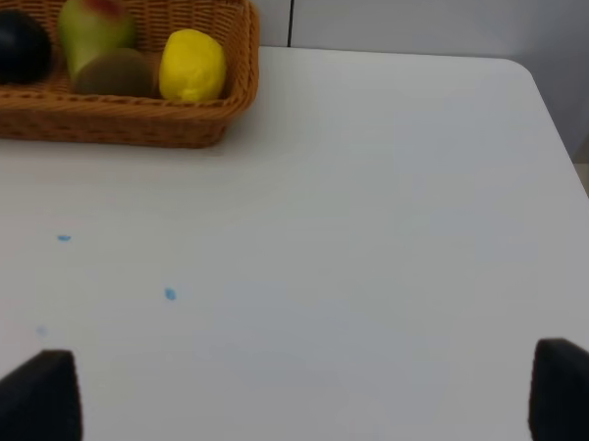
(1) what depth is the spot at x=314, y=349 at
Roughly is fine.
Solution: Around 42 centimeters.
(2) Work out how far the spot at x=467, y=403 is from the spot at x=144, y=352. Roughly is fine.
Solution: Around 22 centimeters.
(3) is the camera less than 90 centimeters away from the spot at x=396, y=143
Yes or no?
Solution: Yes.
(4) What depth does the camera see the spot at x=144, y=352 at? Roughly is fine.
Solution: Around 41 centimeters.
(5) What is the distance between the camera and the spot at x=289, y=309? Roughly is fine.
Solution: Around 44 centimeters.
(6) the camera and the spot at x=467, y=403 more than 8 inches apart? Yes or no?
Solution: Yes.
